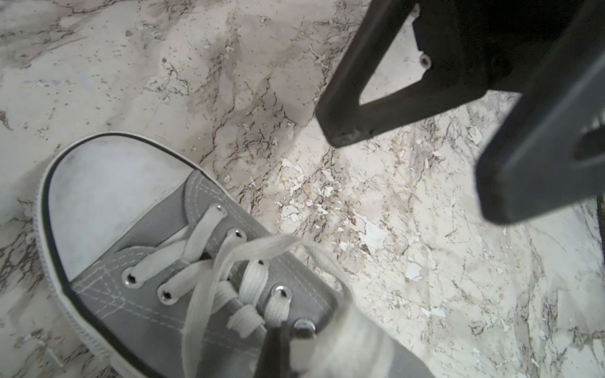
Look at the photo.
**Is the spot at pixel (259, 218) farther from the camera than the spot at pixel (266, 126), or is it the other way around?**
the spot at pixel (266, 126)

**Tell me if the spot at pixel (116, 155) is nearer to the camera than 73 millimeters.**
no

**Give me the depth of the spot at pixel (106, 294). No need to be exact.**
118 millimeters

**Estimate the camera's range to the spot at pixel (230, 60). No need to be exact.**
245 millimeters

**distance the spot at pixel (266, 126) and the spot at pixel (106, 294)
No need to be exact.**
151 millimeters

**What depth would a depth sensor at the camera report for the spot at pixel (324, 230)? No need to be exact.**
205 millimeters

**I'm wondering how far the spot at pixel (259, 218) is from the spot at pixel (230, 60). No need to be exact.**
139 millimeters

